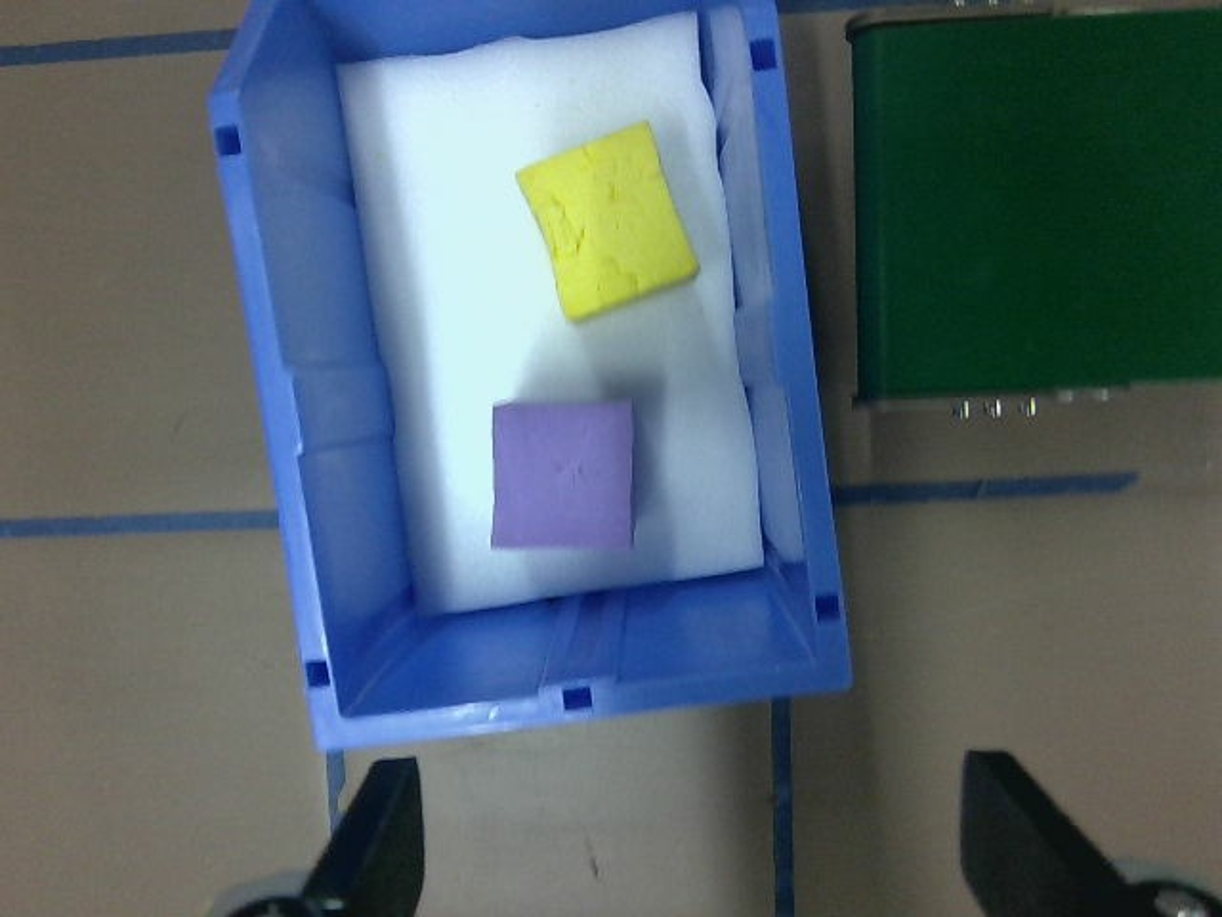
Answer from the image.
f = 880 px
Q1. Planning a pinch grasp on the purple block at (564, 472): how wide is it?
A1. The purple block at (564, 472) is roughly 58 millimetres across.

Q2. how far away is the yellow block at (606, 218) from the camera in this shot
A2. The distance between the camera and the yellow block at (606, 218) comes out to 363 millimetres.

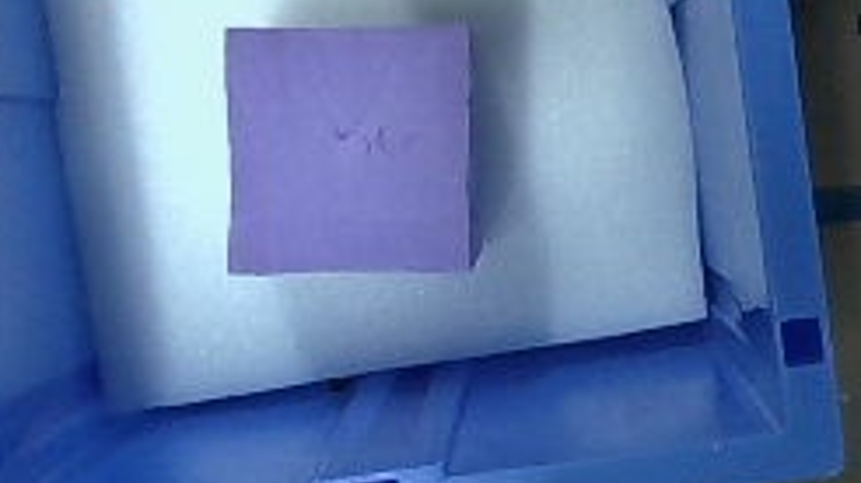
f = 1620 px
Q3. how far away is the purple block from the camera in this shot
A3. The distance between the camera and the purple block comes out to 386 millimetres.

